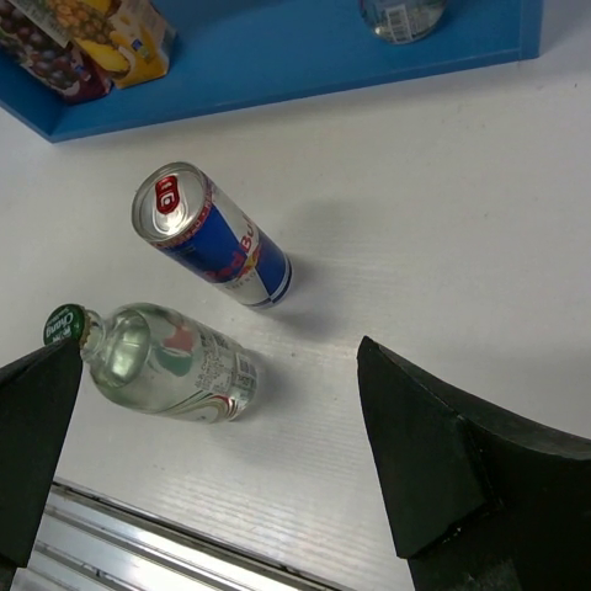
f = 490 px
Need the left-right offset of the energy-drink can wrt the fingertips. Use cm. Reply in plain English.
Best guess: 0.8 cm to the left.
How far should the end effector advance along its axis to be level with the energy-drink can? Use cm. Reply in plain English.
About 12.5 cm.
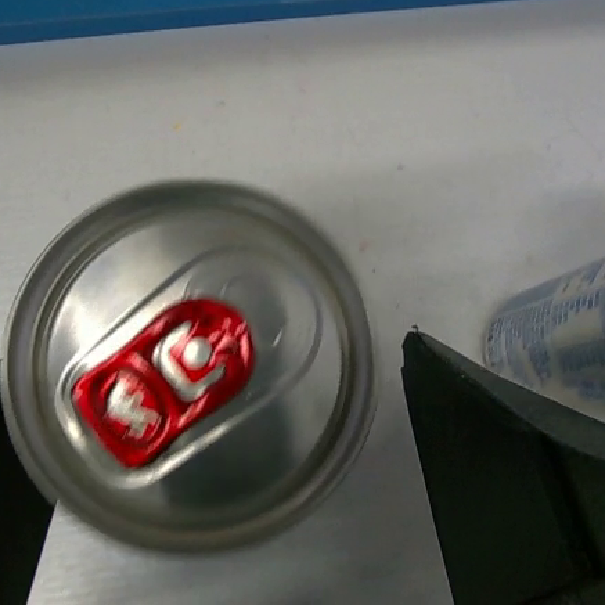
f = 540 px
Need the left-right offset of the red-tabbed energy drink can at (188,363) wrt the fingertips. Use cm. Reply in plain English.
Best guess: 0.4 cm to the left.
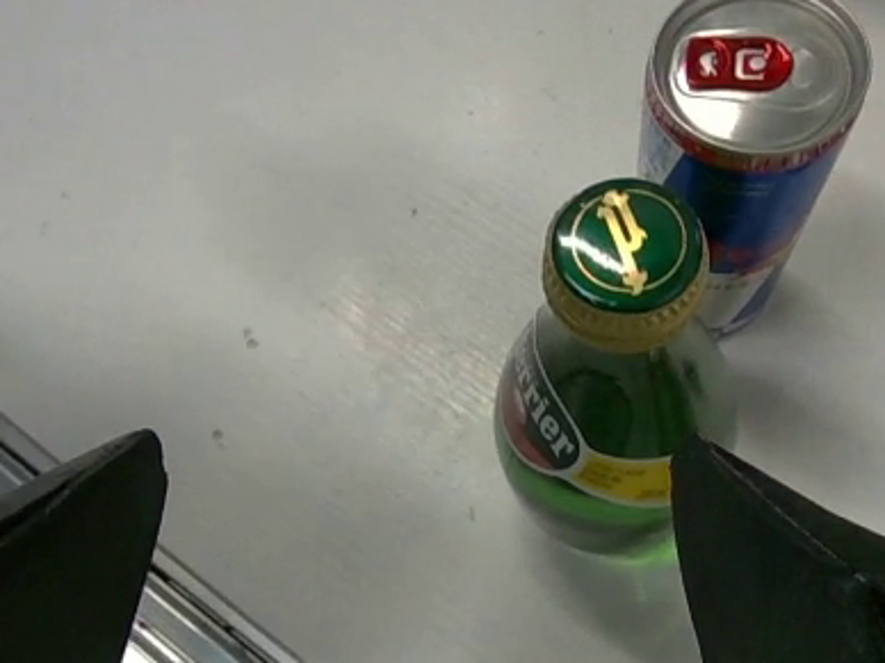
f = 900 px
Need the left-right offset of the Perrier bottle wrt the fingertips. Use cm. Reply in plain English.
Best guess: 3.8 cm to the right.
